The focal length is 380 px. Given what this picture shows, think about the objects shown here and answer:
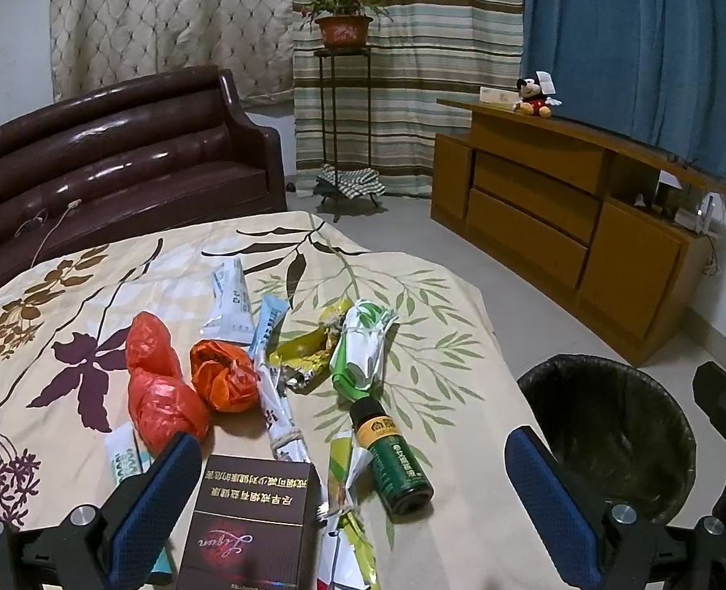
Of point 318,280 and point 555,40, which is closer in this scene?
point 318,280

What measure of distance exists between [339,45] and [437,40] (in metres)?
0.59

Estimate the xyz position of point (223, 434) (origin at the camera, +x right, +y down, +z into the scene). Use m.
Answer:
(-0.085, 0.083, 0.206)

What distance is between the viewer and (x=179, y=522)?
0.15 metres

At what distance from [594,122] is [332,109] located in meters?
1.38

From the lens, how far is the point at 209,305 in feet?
1.05

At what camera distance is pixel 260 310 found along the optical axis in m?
0.32

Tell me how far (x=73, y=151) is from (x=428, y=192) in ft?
7.09

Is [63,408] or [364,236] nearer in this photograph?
[63,408]

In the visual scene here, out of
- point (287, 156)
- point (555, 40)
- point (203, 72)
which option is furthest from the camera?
point (287, 156)

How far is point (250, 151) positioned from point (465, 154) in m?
1.10

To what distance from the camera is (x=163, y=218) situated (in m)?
1.53

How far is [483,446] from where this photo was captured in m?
0.20

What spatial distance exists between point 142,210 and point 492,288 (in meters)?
1.54

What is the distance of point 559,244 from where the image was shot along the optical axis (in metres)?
1.28

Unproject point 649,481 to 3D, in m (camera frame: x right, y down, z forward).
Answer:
(0.328, 0.198, 0.293)

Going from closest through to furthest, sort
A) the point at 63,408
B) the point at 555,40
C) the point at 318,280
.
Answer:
the point at 63,408, the point at 318,280, the point at 555,40

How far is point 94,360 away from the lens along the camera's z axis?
252mm

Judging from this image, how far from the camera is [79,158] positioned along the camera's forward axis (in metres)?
1.55

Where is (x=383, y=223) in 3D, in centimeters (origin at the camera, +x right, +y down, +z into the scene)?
(11.4, -39.2, 203.0)

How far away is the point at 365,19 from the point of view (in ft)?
5.09

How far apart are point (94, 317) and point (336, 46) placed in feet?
6.08

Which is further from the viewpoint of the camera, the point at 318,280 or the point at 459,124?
the point at 459,124
